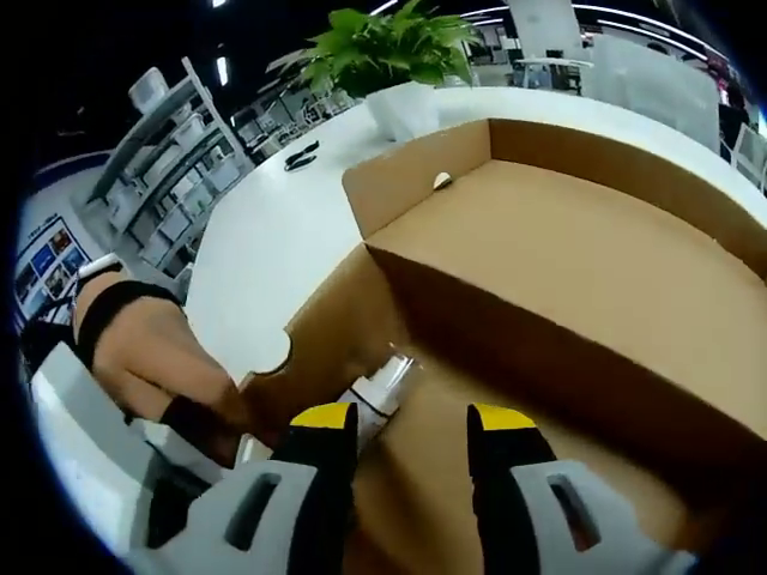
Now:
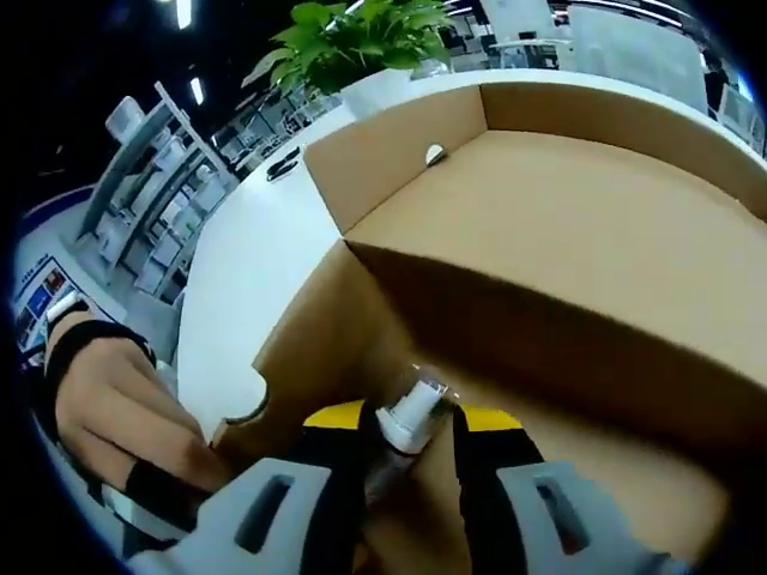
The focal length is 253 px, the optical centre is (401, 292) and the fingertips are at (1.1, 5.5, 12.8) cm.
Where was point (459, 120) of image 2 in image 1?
[467, 151]
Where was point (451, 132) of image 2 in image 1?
[458, 161]
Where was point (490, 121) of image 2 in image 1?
[495, 152]
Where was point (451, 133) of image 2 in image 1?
[458, 162]
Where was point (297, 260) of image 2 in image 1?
[310, 253]
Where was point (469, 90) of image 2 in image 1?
[478, 124]
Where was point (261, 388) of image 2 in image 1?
[286, 349]
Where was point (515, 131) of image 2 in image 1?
[518, 163]
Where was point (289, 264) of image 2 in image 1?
[301, 256]
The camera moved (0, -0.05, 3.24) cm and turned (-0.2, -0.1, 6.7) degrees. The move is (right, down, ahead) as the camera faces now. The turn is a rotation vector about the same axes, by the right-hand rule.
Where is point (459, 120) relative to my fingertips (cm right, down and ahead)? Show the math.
Match in image 1: (467, 151)
Lens distortion: too large to triangulate
Depth by eye ≈ 13.8 cm
Right of the camera ≈ 3.9 cm
Down from the camera ≈ -11.6 cm
From the fingertips = (right, down, depth) - fingertips = (3.9, -11.6, 13.8) - (1.1, 5.5, 12.8) = (2.8, -17.1, 1.0) cm
Between the fingers? no
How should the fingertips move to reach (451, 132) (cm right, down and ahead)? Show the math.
Match in image 1: (458, 161)
Lens distortion: too large to triangulate
Depth by eye ≈ 13.5 cm
Right of the camera ≈ 3.1 cm
Down from the camera ≈ -10.2 cm
From the fingertips = (right, down, depth) - fingertips = (3.1, -10.2, 13.5) - (1.1, 5.5, 12.8) = (2.0, -15.7, 0.7) cm
Between the fingers? no
